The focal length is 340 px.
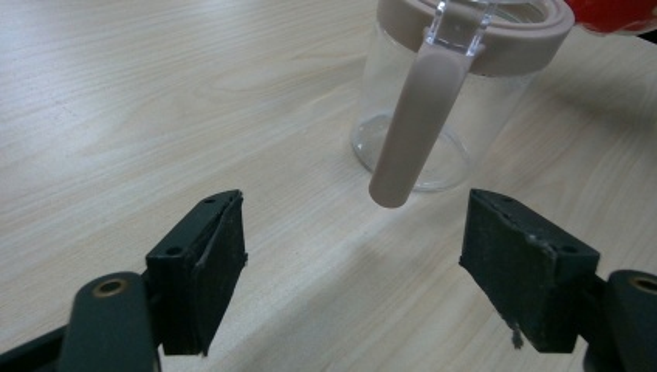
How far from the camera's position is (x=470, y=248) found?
9.6 centimetres

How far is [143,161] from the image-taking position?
18.0 cm

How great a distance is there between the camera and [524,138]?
23.3 cm

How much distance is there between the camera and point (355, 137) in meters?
0.20

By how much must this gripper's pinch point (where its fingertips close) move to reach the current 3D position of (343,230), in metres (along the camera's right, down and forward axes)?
(-0.002, 0.014, 0.054)

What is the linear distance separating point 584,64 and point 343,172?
0.29 meters

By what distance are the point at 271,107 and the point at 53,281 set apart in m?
0.15

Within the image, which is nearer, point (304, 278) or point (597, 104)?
point (304, 278)

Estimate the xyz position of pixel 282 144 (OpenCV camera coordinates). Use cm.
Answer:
(-2.8, -2.5, 20.2)

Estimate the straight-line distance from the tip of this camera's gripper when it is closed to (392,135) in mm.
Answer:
33

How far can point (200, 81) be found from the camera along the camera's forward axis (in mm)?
231

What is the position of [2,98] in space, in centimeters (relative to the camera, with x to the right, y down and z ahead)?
(-19.3, -5.2, 19.7)

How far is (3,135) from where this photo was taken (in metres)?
0.18

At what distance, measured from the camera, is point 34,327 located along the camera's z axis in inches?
4.85

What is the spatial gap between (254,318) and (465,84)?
12.7 cm

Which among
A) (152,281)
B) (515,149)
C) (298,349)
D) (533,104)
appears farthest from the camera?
(533,104)

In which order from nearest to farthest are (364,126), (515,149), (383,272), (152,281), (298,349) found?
(152,281)
(298,349)
(383,272)
(364,126)
(515,149)

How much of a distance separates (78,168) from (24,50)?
5.08 inches

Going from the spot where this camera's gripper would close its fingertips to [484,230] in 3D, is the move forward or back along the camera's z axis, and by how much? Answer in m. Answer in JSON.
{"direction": "back", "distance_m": 0.026}

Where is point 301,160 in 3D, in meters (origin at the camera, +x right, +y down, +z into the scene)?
(-0.016, -0.015, 0.195)

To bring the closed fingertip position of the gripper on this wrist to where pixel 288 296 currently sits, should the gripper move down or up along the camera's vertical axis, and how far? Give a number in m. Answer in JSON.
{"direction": "down", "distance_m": 0.040}

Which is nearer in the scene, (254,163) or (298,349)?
(298,349)

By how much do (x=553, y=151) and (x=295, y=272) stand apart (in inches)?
7.74

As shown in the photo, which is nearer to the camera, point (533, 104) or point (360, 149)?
point (360, 149)

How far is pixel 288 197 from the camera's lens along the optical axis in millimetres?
177

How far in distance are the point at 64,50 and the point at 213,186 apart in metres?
0.17

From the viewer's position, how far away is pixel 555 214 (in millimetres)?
191
